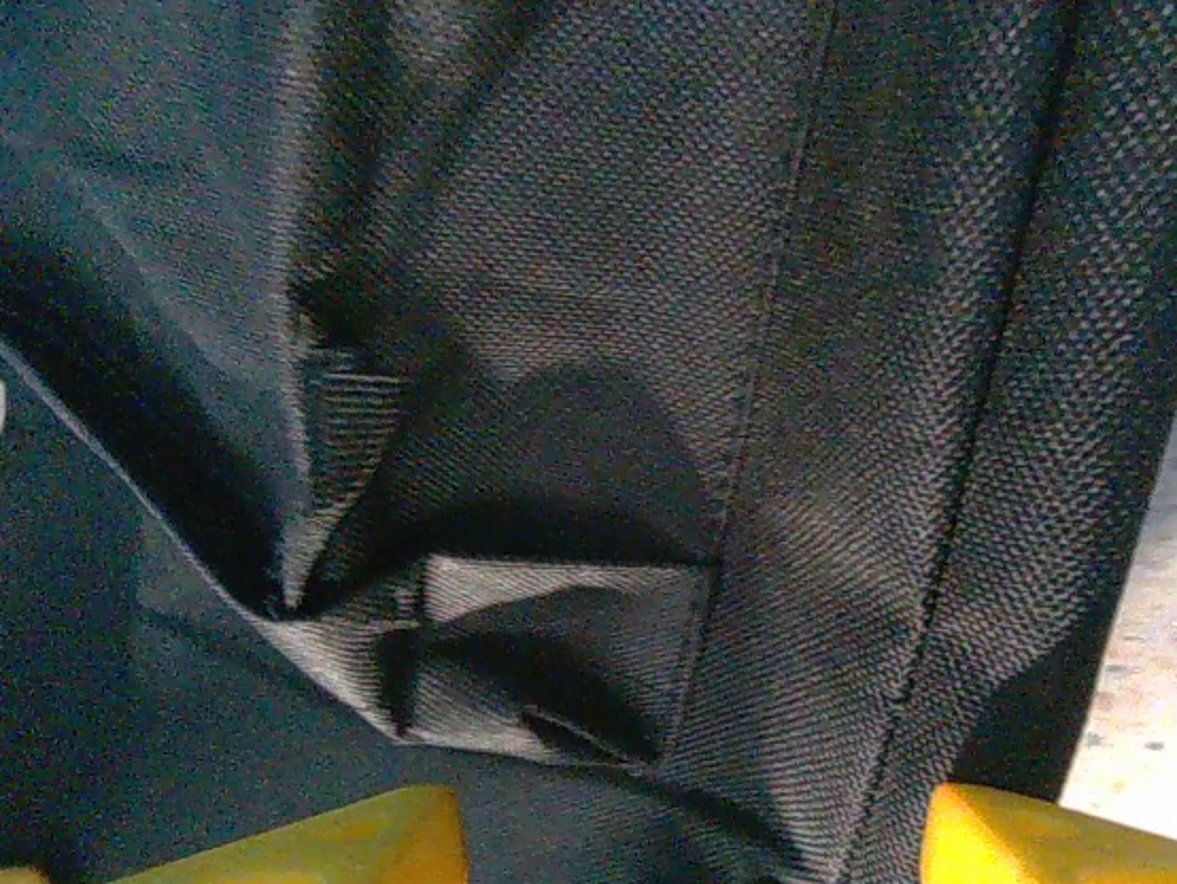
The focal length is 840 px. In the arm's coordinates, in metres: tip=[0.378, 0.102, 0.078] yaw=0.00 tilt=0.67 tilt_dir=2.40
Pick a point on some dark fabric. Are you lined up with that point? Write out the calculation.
Dark fabric: pixel (659, 394)
Where the gripper would land if it went straight down: (788, 763)
Gap right in the image: about -0.016 m
Gap up in the image: about 0.051 m
Image right, in the arm's axes = (cos(yaw), sin(yaw)) = (cos(0.00), sin(0.00)) = (1.000, 0.000)
Image up, in the arm's axes = (-sin(yaw), cos(yaw)) = (0.000, 1.000)
Move = gap right * image right + gap up * image up = -0.016 * (1.000, 0.000) + 0.051 * (0.000, 1.000) = (-0.016, 0.051) m
Goal = tip + move = (0.378, 0.102) + (-0.016, 0.051) = (0.362, 0.153) m
Distance to move = sqrt((-0.016)^2 + 0.051^2) = 0.053 m
Lined up (within 0.02 m)? 0.053 >= 0.02, so no
